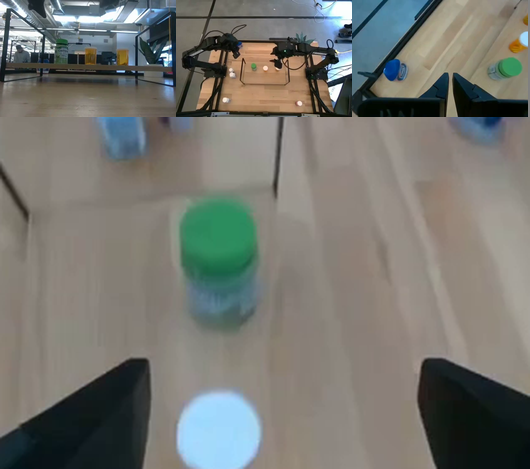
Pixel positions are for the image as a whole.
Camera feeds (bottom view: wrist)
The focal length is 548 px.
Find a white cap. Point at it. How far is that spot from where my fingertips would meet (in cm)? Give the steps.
Where the fingertips would meet: pixel (293, 391), depth ≈ 10.9 cm
White cap: pixel (218, 436), depth ≈ 29.5 cm
Forward = object depth − fingertip depth = 29.5 − 10.9 = 18.6 cm
Right of the fingertips ≈ -2.2 cm
Down from the fingertips ≈ 5.6 cm
Distance = √(forward² + right² + down²) = √(18.6² + (-2.2)² + 5.6²) = 19.5 cm
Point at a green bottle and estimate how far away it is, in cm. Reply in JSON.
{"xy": [218, 258], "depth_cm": 31.0}
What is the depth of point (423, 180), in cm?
50.3
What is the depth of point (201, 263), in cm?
31.4
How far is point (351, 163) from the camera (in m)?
0.513
